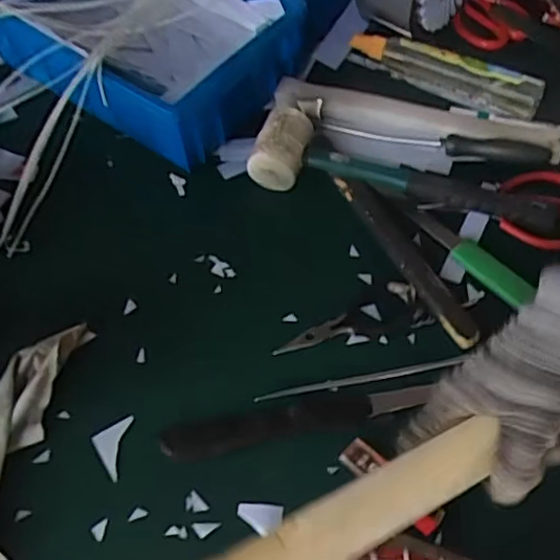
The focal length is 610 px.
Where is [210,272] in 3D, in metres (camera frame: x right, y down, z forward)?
(-0.059, -0.005, 0.553)

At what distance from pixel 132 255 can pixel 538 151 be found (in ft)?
1.308

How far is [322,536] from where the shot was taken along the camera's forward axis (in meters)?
0.270

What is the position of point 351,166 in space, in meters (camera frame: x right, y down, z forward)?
(0.068, -0.104, 0.582)

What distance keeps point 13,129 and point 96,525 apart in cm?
40.3

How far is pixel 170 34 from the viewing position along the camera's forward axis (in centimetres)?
65.5

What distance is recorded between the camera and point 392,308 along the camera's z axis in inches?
20.35

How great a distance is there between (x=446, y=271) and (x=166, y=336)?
0.248 meters

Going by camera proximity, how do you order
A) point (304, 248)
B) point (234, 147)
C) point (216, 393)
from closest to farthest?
point (216, 393)
point (304, 248)
point (234, 147)

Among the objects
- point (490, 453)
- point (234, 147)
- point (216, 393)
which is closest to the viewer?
point (490, 453)

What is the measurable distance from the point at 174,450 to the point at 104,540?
75mm

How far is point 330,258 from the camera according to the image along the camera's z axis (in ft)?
1.823

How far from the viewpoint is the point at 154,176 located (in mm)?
617

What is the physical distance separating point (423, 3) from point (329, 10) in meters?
0.097

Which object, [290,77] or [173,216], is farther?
[290,77]

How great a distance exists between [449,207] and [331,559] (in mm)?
379

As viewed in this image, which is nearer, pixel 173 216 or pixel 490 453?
pixel 490 453

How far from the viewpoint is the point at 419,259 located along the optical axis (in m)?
0.543

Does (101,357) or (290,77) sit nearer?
(101,357)

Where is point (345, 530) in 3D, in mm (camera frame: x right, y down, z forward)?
(30, 117, 273)

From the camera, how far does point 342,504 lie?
0.912ft

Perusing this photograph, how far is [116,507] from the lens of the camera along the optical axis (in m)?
0.437

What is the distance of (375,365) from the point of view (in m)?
0.490
